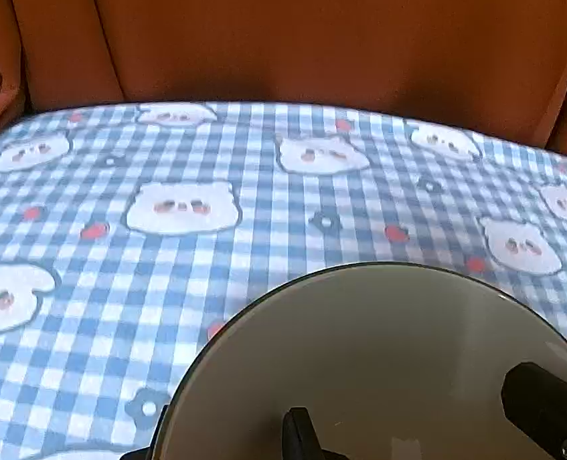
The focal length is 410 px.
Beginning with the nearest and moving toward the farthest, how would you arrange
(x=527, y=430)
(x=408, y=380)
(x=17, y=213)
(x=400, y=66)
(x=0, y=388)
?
(x=527, y=430) < (x=408, y=380) < (x=0, y=388) < (x=17, y=213) < (x=400, y=66)

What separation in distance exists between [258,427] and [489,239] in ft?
1.149

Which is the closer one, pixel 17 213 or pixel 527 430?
pixel 527 430

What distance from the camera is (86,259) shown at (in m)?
0.305

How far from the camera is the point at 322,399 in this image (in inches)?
4.63

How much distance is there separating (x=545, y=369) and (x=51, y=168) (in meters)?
0.458

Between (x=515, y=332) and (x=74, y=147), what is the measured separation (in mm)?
463

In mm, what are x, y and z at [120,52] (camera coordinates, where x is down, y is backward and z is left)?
(-231, -454, 191)

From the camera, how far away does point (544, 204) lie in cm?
44.4

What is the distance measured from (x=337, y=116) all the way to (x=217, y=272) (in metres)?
0.292

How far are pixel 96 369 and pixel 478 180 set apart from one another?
444 mm

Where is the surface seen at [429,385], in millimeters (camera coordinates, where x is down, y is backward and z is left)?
(48, -121, -49)

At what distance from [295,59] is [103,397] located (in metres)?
0.425

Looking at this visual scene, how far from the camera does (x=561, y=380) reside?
0.307 ft

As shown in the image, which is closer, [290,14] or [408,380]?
[408,380]

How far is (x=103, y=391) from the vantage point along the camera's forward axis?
0.225 metres

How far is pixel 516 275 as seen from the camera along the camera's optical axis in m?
0.343

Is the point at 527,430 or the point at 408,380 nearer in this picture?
the point at 527,430

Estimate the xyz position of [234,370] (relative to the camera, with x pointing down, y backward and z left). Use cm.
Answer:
(3.4, -9.6, 1.2)

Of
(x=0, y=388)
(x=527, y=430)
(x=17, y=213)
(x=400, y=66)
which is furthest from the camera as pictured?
(x=400, y=66)

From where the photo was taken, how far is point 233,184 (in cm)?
38.9

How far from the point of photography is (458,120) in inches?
20.57

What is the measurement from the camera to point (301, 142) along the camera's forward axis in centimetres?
45.8
